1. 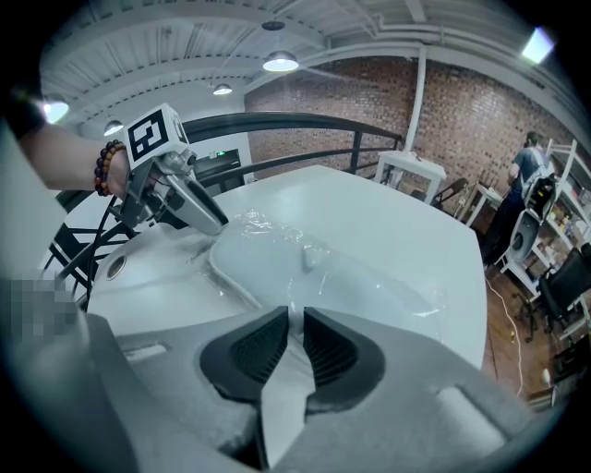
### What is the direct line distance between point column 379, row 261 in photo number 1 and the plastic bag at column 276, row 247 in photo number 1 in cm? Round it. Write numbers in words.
Fifteen centimetres

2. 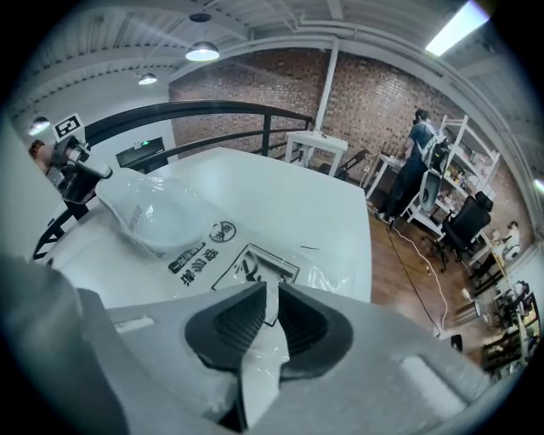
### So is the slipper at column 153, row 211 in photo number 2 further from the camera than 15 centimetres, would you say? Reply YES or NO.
YES

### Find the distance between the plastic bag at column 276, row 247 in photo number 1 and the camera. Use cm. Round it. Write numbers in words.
Twenty centimetres

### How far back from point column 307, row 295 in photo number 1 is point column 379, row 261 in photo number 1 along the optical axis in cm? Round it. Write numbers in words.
Three centimetres

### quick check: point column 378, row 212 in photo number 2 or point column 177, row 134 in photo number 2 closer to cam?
Point column 378, row 212 in photo number 2

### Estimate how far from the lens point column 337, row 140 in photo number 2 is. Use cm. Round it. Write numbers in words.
One hundred thirty-four centimetres

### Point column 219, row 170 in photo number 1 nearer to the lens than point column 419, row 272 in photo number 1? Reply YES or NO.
NO

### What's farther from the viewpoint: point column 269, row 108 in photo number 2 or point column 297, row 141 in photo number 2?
Point column 297, row 141 in photo number 2

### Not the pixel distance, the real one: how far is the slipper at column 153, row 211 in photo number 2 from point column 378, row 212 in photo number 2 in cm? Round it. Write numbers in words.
Two hundred twenty-nine centimetres

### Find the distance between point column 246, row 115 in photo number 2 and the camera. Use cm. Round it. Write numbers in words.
Two hundred fifty-three centimetres

